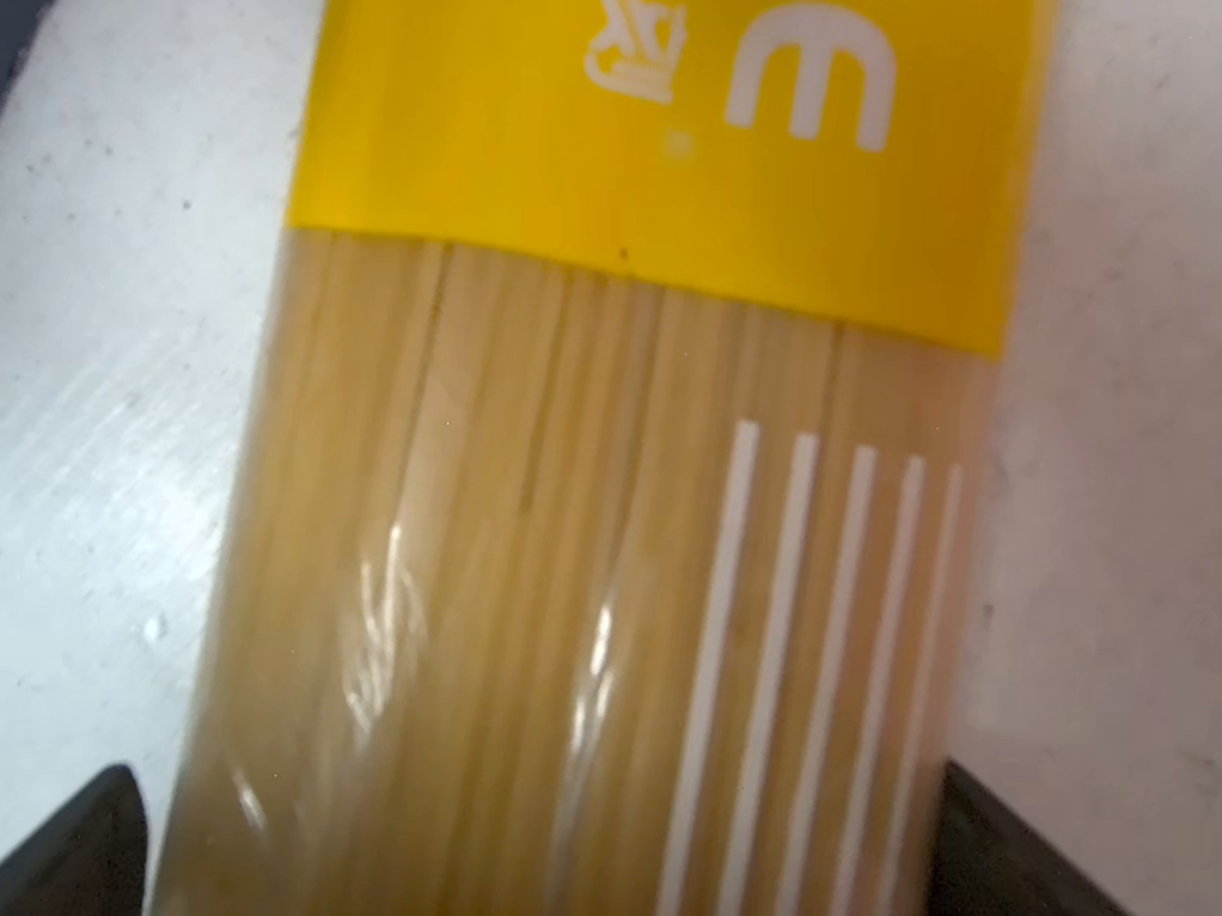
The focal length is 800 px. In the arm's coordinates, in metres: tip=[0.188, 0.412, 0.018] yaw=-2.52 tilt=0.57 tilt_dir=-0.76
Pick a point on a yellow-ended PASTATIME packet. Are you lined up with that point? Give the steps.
Yellow-ended PASTATIME packet: pixel (653, 6)
Going straight down, the gripper lands at: (504, 808)
Error right in the image ~ 0.018 m
Error up in the image ~ 0.080 m
Image right, in the arm's axes = (cos(yaw), sin(yaw)) = (cos(-2.52), sin(-2.52)) = (-0.813, -0.582)
Image up, in the arm's axes = (-sin(yaw), cos(yaw)) = (0.582, -0.813)
Move = error right * image right + error up * image up = 0.018 * (-0.813, -0.582) + 0.080 * (0.582, -0.813) = (0.032, -0.076) m
New position = tip + move = (0.188, 0.412) + (0.032, -0.076) = (0.220, 0.336) m
Length of the move = sqrt(0.032**2 + (-0.076)**2) = 0.082 m
Lined up (within 0.02 m)? 0.082 >= 0.02, so no
